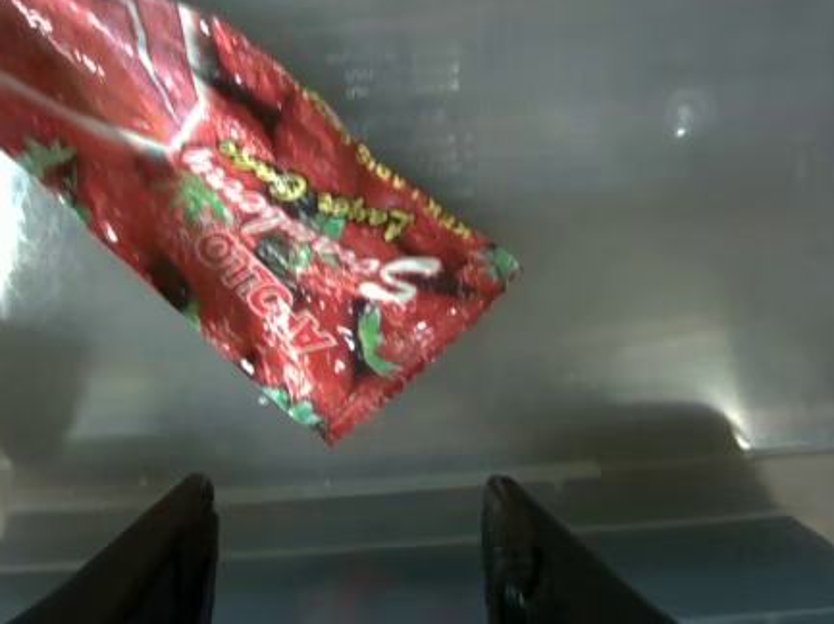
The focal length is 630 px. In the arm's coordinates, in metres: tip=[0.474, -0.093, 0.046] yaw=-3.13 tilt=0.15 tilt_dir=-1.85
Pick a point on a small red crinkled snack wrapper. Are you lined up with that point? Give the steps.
Small red crinkled snack wrapper: at (318, 266)
Going straight down, the gripper lands at: (341, 399)
Gap right in the picture: about -0.005 m
Gap up in the picture: about 0.027 m
Picture right, in the arm's axes = (cos(yaw), sin(yaw)) = (cos(-3.13), sin(-3.13)) = (-1.000, -0.012)
Picture up, in the arm's axes = (-sin(yaw), cos(yaw)) = (0.012, -1.000)
Move = gap right * picture right + gap up * picture up = -0.005 * (-1.000, -0.012) + 0.027 * (0.012, -1.000) = (0.005, -0.027) m
Goal = tip + move = (0.474, -0.093) + (0.005, -0.027) = (0.479, -0.120) m
Length of the move = sqrt(0.005^2 + (-0.027)^2) = 0.027 m
Lined up (within 0.02 m)? 0.027 >= 0.02, so no
